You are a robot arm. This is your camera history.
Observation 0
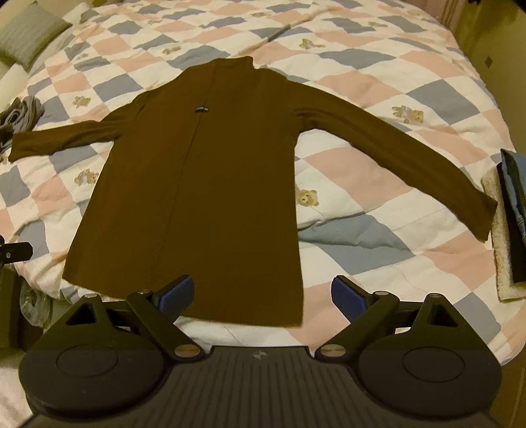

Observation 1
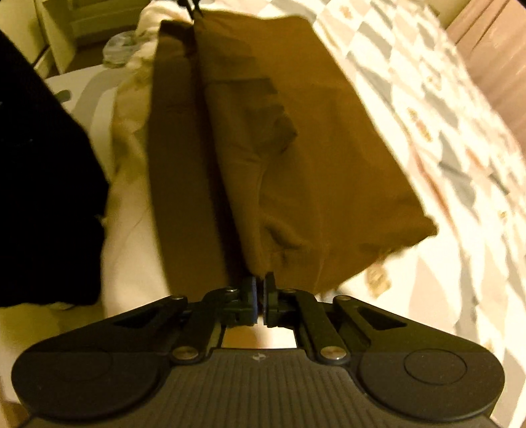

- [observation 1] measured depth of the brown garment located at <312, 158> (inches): 9.6
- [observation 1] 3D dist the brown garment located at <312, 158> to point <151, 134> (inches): 6.7
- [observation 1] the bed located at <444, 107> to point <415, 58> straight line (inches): 9.3
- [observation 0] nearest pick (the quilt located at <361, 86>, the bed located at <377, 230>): bed
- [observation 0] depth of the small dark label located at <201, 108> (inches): 19.1
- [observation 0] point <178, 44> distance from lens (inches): 25.0
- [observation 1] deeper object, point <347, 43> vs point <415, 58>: point <415, 58>
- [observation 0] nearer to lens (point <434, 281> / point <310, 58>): point <434, 281>
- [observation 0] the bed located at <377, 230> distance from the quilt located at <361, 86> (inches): 14.3
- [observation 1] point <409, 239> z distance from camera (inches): 10.1
